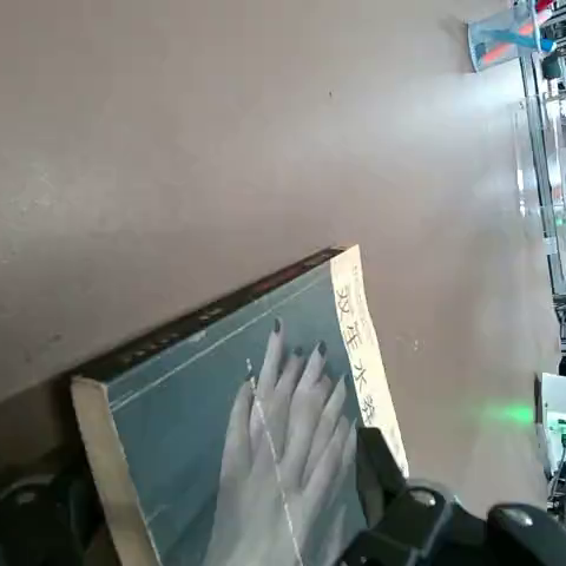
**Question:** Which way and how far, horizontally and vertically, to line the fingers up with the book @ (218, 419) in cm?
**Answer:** 0.8 cm left; 0.7 cm up

